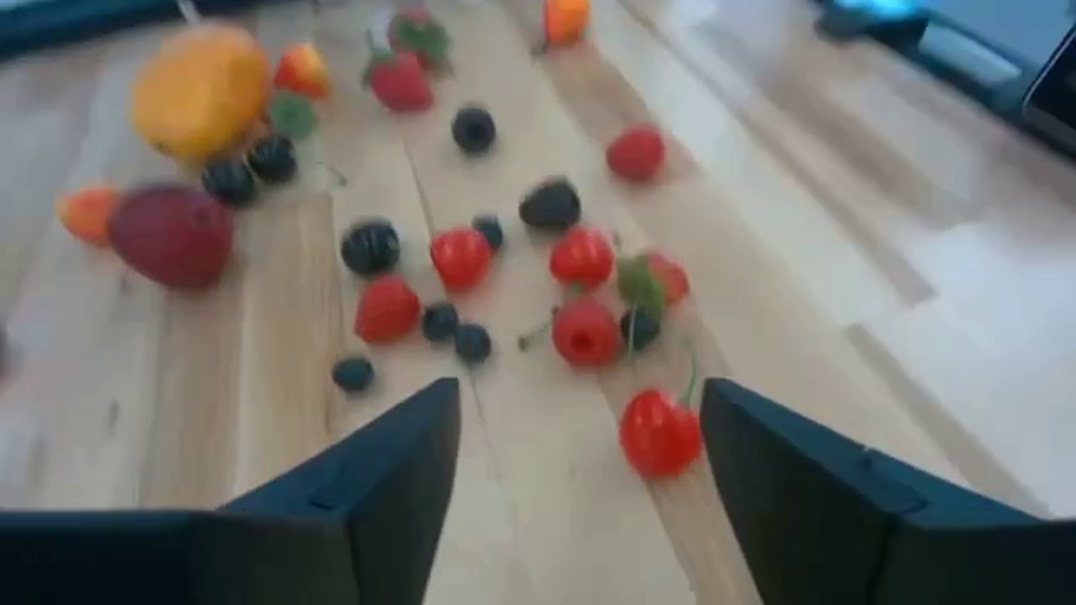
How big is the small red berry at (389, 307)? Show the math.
Real span ≈ 2.6 cm
Edge pixels: (360, 336), (409, 288)
Apparent span = √((409 − 360)² + (336 − 288)²) = 69 px
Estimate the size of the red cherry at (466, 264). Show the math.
Real span ≈ 2.4 cm
Edge pixels: (449, 231), (476, 283)
Apparent span = √((476 − 449)² + (283 − 231)²) = 59 px
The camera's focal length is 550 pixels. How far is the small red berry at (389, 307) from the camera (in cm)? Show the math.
Distance = focal length × real span / apparent span = 550 × 2.6 / 69 = 20.7 cm
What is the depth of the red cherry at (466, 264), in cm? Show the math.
Distance = focal length × real span / apparent span = 550 × 2.4 / 59 = 22.4 cm
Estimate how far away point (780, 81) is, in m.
0.297
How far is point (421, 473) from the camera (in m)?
0.078
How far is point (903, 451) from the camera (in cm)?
16.8
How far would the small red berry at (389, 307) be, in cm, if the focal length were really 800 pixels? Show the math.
Distance = focal length × real span / apparent span = 800 × 2.6 / 69 = 30.1 cm
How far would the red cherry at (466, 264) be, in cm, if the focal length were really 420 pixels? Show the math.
Distance = focal length × real span / apparent span = 420 × 2.4 / 59 = 17.1 cm
